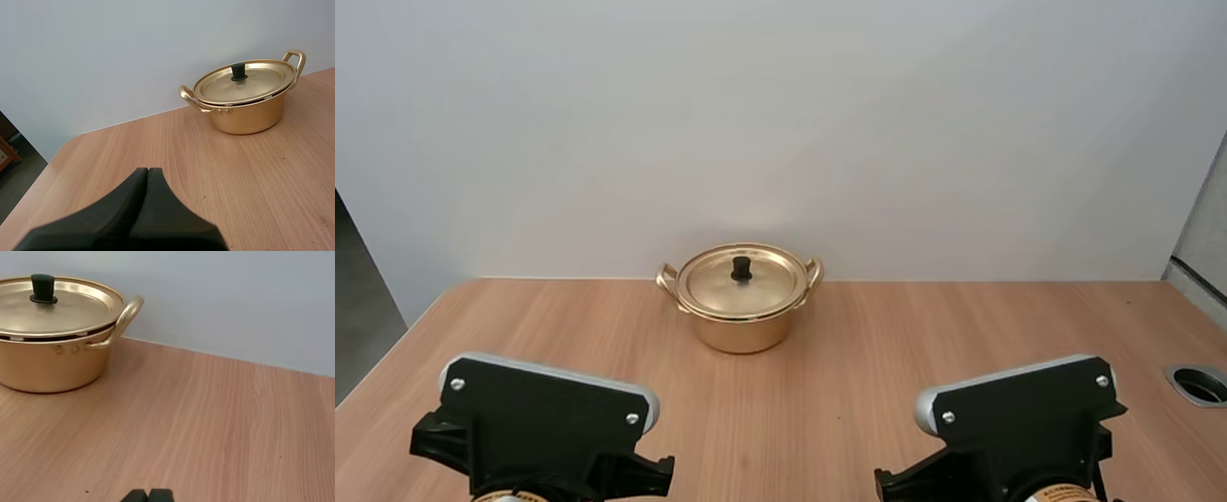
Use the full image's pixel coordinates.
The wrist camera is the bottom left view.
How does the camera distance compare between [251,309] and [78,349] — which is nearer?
[78,349]

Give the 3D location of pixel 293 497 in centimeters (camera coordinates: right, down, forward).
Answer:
(10.3, 9.9, 28.0)

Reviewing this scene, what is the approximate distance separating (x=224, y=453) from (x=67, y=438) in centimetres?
14.2

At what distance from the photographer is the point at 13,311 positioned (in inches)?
14.36

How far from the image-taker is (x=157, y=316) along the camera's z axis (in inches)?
19.13

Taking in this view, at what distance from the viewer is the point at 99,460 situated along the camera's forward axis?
0.986ft

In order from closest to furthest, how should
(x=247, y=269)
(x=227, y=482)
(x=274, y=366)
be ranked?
1. (x=227, y=482)
2. (x=247, y=269)
3. (x=274, y=366)

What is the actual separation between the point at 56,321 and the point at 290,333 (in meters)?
0.281

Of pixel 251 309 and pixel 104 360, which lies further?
pixel 251 309

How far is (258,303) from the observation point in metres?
0.445

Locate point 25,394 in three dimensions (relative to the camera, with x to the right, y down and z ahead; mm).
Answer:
(-145, 19, 372)

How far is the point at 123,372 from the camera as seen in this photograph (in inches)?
16.84

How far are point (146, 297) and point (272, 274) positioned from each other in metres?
0.160

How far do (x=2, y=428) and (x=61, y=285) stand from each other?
20.1cm

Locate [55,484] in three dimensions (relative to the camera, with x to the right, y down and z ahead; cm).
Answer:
(-8.6, 8.3, 27.4)

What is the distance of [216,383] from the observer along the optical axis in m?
0.426

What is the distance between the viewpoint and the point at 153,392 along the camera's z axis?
39.6cm

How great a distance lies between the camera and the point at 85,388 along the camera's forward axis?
39.2 cm

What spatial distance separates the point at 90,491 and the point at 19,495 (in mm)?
51

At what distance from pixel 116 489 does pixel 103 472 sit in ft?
0.073

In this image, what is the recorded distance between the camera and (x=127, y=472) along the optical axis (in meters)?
0.290

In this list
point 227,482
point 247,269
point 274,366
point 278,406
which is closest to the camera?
point 227,482

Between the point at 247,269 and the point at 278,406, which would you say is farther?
the point at 247,269
